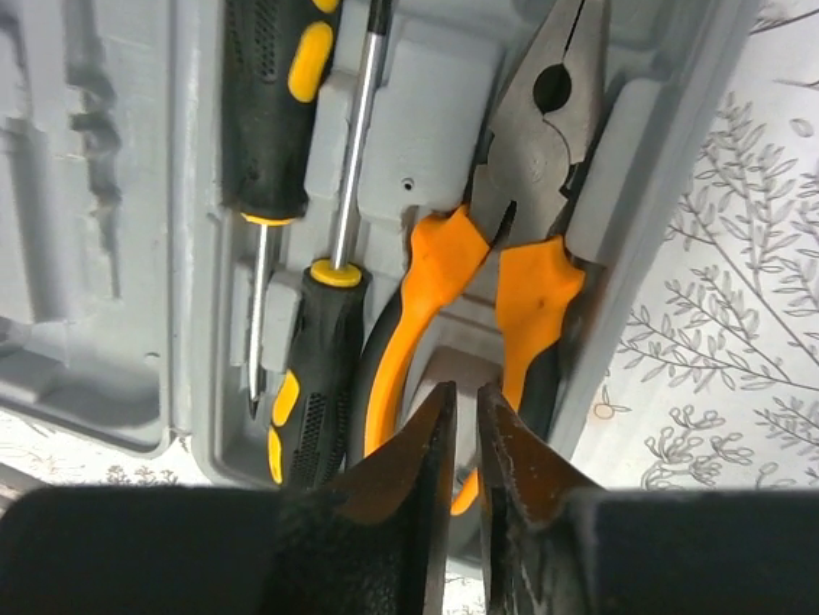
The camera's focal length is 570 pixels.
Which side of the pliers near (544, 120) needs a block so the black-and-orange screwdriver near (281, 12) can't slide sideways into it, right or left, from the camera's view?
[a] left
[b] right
[a] left
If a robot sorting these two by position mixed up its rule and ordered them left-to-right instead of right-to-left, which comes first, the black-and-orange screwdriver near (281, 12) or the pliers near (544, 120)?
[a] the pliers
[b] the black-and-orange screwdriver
[b] the black-and-orange screwdriver
